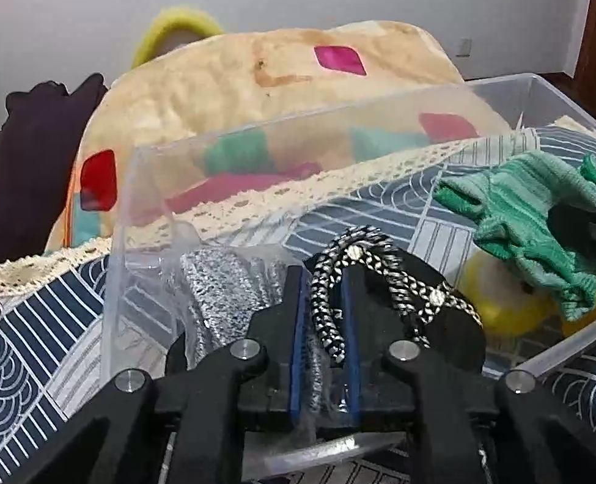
<question>depth from camera for the surface at (423, 3)
(A) 50.4 in
(B) 26.6 in
(C) 95.5 in
(D) 181.1 in</question>
<answer>(A)</answer>
<question>How far off is the surface at (376, 118) from whoever took this picture?
(A) 7.9 in
(B) 4.2 in
(C) 2.3 in</question>
<answer>(A)</answer>
<question>Measure how far the surface at (376, 118) and the surface at (309, 35) are from each other.
(A) 11.4 in
(B) 6.0 in
(C) 21.6 in
(D) 3.2 in</question>
<answer>(C)</answer>
